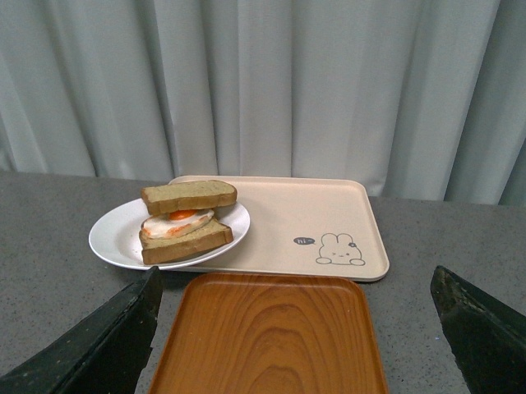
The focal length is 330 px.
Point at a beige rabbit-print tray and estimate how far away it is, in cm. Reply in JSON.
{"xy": [313, 226], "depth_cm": 53.5}
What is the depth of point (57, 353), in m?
0.067
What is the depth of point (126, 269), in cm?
45.9
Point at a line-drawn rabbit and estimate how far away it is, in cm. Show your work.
Location: (339, 249)
Edge pixels: (319, 248), (359, 249)
Size in the image = √((359 − 319)² + (249 − 248)²) = 40 px
Real size ≈ 5.8 cm
Distance from the camera = focal length × real size / size in the image = 330 × 5.8 / 40 = 47.9 cm
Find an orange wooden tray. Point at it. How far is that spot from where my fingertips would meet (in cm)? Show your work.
Where the fingertips would meet: pixel (289, 274), depth ≈ 10.0 cm
Orange wooden tray: pixel (251, 332), depth ≈ 36.4 cm
Forward = object depth − fingertip depth = 36.4 − 10.0 = 26.4 cm
Right of the fingertips ≈ -2.2 cm
Down from the fingertips ≈ 12.5 cm
Straight-line distance = √(forward² + right² + down²) = √(26.4² + (-2.2)² + 12.5²) = 29.3 cm
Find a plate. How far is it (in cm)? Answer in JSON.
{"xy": [113, 235], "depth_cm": 48.0}
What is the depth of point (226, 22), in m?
0.525
